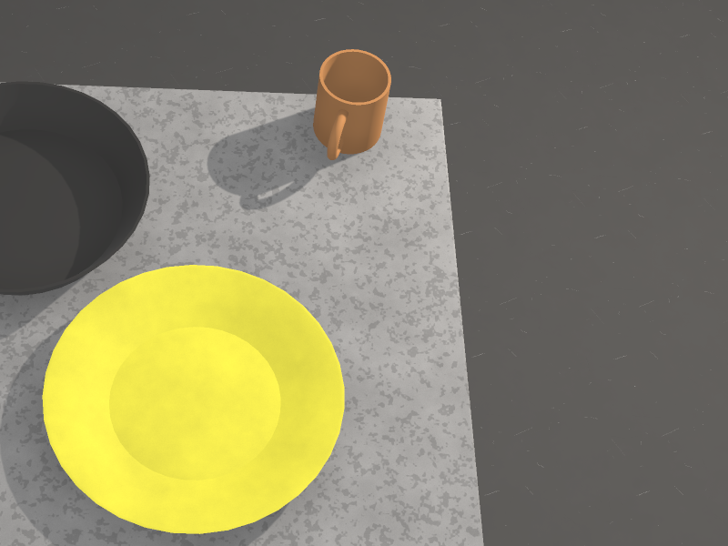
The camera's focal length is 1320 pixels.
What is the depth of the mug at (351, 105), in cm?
130.7
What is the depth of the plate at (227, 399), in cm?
114.0
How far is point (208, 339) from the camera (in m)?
1.199
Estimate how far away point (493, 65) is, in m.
2.503
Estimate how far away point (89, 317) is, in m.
1.179
